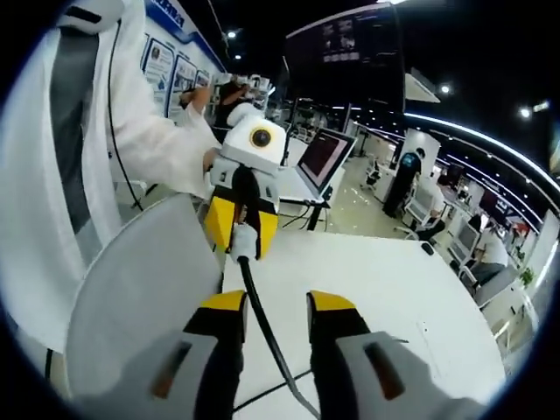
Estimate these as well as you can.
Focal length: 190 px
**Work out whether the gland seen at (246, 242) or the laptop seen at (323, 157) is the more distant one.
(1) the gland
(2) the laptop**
2

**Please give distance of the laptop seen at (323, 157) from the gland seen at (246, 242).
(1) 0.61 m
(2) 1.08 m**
1

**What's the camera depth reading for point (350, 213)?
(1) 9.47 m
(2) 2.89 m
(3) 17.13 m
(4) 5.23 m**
2

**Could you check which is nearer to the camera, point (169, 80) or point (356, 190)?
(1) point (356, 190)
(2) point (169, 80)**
2

